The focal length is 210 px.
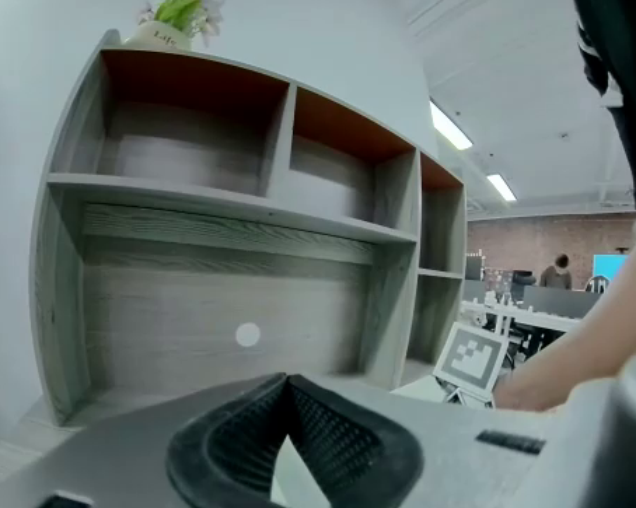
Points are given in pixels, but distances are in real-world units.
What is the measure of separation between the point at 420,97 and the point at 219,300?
41.62 inches

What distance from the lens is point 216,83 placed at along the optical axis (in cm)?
27.2

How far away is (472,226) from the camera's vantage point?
4944 millimetres

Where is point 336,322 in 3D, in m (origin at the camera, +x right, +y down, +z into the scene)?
(0.048, 0.165, 0.494)

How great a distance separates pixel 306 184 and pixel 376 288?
0.993ft

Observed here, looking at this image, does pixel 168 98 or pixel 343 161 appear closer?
pixel 168 98

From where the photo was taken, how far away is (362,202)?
0.540 metres

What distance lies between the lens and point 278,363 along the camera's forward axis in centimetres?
41.0

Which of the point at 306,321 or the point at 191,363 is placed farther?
the point at 306,321

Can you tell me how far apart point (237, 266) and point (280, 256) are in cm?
9.0

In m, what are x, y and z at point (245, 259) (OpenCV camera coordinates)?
(-0.136, 0.009, 0.382)

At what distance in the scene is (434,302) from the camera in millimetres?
629

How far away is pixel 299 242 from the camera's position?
0.428 meters

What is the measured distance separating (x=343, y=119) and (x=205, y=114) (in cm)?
27.0

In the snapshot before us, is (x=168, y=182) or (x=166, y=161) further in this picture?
(x=166, y=161)

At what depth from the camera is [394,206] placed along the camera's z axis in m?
0.501

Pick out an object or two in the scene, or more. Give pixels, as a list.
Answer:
- folder [303, 500]

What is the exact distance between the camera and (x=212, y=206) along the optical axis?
0.895 feet
